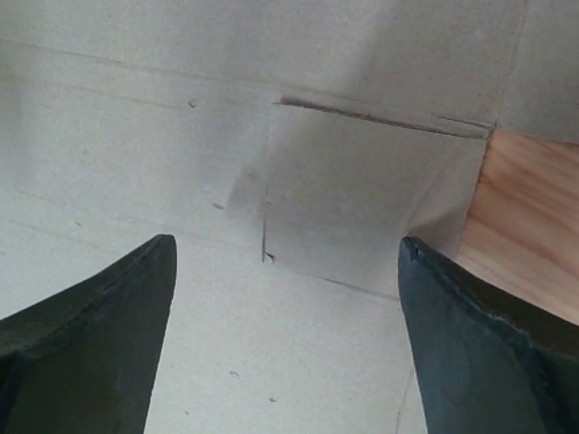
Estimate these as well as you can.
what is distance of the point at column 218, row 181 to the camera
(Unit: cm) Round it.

About 17 centimeters.

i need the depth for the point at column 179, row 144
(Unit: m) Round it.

About 0.17 meters.

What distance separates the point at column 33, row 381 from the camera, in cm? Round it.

About 7 centimeters.

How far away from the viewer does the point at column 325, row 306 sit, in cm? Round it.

About 18 centimeters.

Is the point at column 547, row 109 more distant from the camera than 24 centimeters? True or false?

False.

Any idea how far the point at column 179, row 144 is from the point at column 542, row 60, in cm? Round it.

About 11 centimeters.

